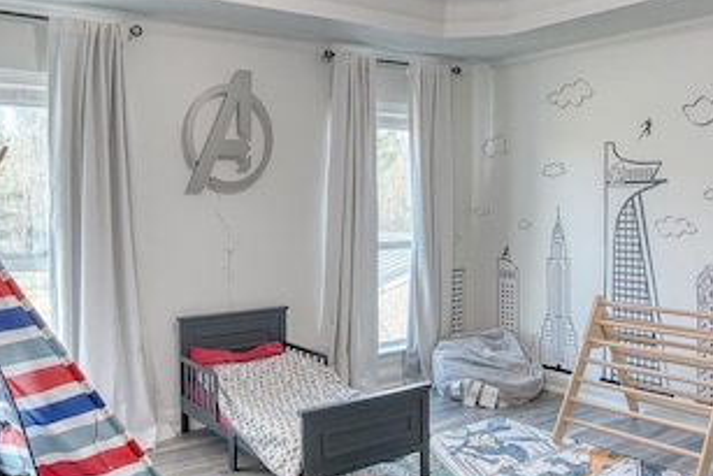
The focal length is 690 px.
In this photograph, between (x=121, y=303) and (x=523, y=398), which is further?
(x=523, y=398)

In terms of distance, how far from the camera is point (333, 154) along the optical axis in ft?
15.6

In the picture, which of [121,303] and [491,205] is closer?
[121,303]

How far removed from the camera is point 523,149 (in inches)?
212

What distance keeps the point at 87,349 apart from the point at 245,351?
0.98 meters

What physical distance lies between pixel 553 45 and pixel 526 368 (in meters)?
2.31

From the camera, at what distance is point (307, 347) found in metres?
4.82

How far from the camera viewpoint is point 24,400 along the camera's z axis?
287cm

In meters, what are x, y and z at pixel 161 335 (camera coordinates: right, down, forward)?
(-1.19, 0.59, 4.16)

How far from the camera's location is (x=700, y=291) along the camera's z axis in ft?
14.6

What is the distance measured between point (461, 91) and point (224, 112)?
2.20m

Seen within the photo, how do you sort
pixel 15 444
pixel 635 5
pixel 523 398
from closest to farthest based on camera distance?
pixel 15 444
pixel 635 5
pixel 523 398

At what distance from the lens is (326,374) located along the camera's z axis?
414cm

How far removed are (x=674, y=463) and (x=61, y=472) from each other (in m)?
3.16

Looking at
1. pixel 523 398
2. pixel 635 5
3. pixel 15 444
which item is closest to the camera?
pixel 15 444

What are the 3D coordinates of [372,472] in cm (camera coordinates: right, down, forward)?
(7, 122, 368)

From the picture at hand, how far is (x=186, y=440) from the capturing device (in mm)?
4091

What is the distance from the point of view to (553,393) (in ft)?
16.9

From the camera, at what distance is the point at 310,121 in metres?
4.74

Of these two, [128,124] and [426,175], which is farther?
[426,175]

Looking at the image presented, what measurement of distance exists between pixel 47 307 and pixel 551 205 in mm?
3537

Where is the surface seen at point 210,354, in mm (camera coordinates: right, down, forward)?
(-879, 686, 4096)

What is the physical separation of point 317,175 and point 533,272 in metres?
1.87
